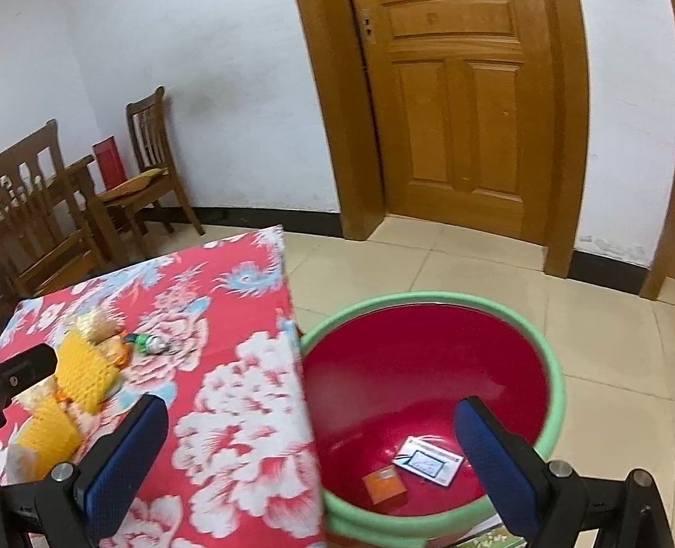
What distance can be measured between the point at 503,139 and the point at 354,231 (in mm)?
780

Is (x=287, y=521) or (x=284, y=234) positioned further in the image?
(x=284, y=234)

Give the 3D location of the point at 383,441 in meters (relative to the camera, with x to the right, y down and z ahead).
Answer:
(0.070, 0.241, 0.447)

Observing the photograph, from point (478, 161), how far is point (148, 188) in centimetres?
160.8

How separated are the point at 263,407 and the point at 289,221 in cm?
151.0

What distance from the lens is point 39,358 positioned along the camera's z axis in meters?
0.13

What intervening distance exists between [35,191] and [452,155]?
1628 millimetres

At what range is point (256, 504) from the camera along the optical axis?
0.17 metres

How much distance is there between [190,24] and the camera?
121.0 centimetres

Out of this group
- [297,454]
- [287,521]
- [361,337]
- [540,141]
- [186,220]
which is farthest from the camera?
[186,220]

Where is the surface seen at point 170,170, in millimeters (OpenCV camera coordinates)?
(-909, -594, 1656)

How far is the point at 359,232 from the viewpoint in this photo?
1525mm

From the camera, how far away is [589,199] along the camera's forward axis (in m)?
0.91

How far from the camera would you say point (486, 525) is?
1.059 feet

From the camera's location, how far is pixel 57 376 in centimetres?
24.5

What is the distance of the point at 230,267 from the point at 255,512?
0.31 meters

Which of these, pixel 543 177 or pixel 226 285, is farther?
pixel 543 177

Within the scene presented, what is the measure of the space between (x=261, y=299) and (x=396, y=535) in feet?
0.87

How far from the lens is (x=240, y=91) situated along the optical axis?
1354 mm

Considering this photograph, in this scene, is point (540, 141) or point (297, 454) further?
point (540, 141)

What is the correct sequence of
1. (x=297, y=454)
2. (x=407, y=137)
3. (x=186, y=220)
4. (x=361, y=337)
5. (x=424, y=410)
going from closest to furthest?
(x=297, y=454)
(x=361, y=337)
(x=424, y=410)
(x=407, y=137)
(x=186, y=220)

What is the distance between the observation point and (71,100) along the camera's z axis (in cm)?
175.7

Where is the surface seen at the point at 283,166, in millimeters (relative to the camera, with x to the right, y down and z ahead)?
(-247, -506, 1515)
